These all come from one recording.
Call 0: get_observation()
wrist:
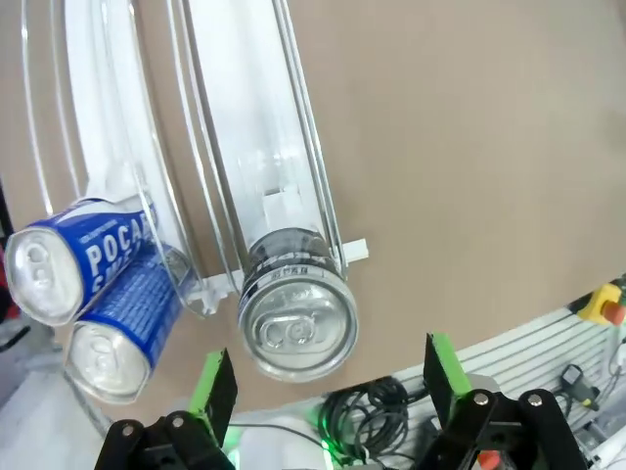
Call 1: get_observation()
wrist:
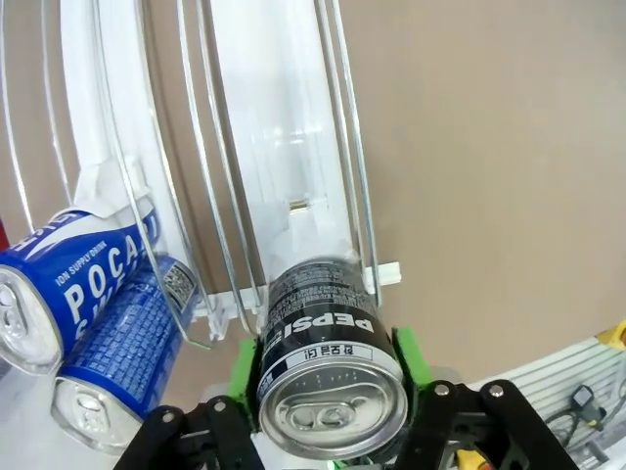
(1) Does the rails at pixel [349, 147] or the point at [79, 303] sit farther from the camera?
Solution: The rails at pixel [349, 147], it's more distant.
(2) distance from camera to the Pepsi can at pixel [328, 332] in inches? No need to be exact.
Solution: 5 in or so.
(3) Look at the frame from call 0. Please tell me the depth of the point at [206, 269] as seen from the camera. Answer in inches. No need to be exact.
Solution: Looks like 11 in.
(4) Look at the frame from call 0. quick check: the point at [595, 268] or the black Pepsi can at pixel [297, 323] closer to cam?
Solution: The nearer one is the black Pepsi can at pixel [297, 323].
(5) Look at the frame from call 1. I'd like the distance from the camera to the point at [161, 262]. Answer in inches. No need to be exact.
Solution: Roughly 9 in from the viewpoint.
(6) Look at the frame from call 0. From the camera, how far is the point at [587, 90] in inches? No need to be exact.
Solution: Its depth is about 11 in.
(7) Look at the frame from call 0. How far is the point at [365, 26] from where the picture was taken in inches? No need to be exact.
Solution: Maybe 10 in.
